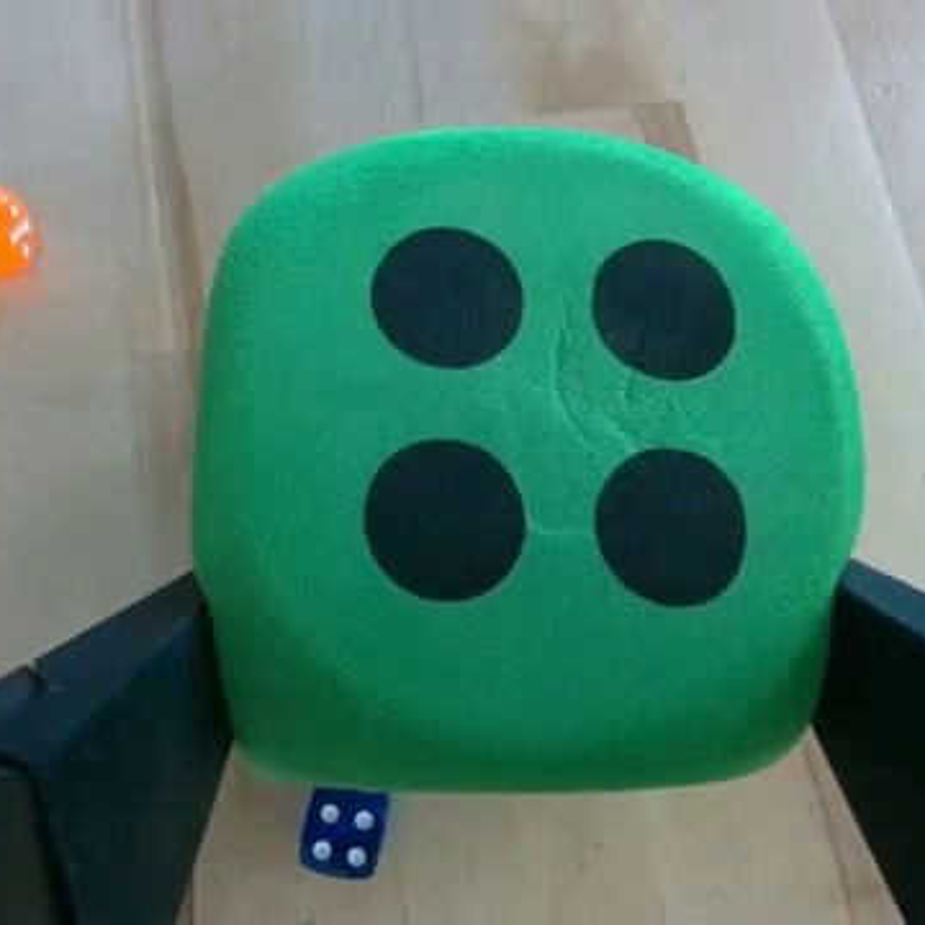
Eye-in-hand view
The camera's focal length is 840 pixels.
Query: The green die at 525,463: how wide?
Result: about 7.4 centimetres
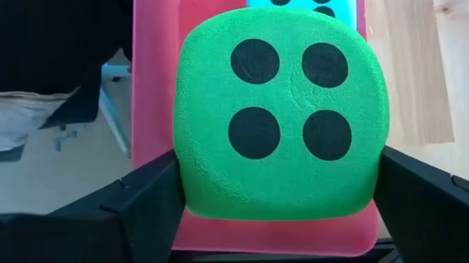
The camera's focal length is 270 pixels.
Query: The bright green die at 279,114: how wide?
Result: about 7.2 centimetres
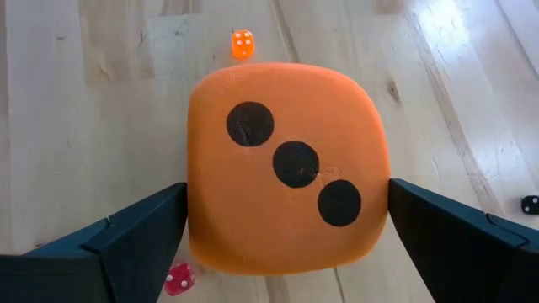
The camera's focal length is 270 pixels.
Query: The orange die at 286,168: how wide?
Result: about 7.8 centimetres
